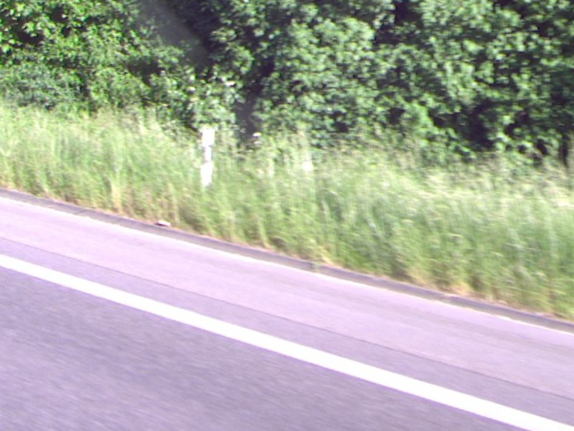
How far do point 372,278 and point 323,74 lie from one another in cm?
496

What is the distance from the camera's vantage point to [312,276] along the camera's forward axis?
354 inches

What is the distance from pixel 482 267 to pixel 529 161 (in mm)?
3058

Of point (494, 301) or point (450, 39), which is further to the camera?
point (450, 39)

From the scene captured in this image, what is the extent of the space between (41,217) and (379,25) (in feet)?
19.1

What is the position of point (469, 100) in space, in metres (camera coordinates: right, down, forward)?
(2.62, -1.59, 11.46)

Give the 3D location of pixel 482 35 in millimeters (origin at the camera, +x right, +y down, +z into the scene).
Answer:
(2875, -2543, 11623)

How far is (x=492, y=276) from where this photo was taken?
814 centimetres

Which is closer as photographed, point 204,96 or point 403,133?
point 403,133

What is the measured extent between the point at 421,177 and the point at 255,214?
6.93 ft

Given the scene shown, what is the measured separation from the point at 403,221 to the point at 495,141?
2967 millimetres

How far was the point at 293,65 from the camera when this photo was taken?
42.5 ft

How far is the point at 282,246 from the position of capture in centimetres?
963

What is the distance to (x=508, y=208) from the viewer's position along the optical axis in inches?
339

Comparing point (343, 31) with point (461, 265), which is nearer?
point (461, 265)

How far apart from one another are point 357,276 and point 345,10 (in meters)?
5.35

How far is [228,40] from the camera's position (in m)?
13.9

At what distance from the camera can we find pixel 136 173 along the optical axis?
11361mm

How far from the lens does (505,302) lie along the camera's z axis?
318 inches

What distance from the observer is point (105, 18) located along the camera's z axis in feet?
52.6

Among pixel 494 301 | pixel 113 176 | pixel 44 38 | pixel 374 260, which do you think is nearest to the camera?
pixel 494 301

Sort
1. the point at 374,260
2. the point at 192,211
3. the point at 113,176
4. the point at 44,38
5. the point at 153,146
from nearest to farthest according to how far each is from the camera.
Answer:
the point at 374,260 → the point at 192,211 → the point at 113,176 → the point at 153,146 → the point at 44,38

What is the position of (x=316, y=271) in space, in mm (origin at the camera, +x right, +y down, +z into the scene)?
(341, 593, 9164)
